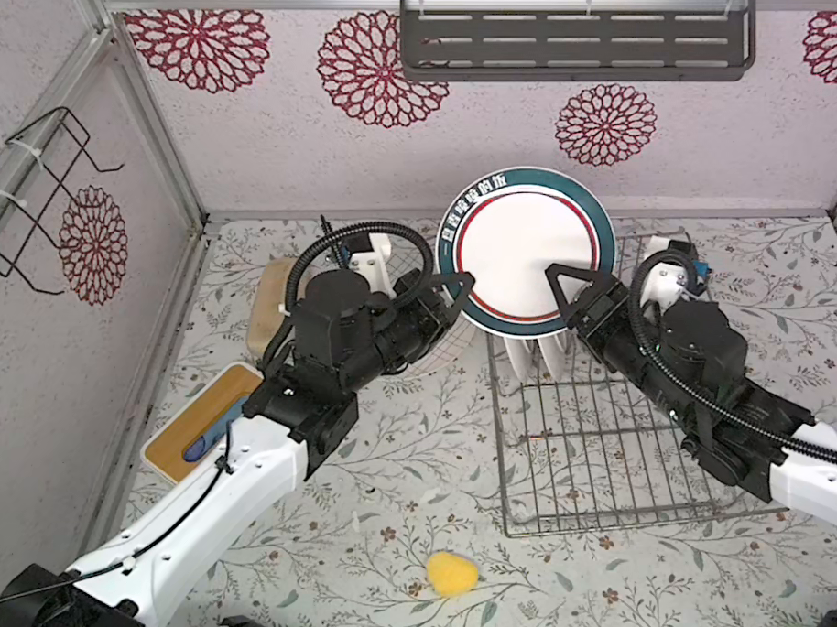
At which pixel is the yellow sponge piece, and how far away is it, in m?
(451, 575), 0.828 m
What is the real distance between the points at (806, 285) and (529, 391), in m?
0.519
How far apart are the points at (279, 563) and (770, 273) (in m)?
0.880
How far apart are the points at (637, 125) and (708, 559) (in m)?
0.679
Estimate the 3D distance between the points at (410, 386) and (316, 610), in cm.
32.1
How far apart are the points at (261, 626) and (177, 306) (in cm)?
63.0
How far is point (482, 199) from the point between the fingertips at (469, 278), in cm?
9.3
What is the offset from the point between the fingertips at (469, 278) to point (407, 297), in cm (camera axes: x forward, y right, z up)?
-8.7, -5.9, -1.9
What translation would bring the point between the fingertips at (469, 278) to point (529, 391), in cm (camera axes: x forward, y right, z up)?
23.4, 8.2, -16.5
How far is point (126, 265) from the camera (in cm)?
105.4
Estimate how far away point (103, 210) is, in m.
0.997
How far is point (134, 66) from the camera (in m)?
1.014
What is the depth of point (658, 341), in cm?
57.9
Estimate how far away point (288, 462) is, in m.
0.547
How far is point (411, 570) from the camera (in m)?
0.851
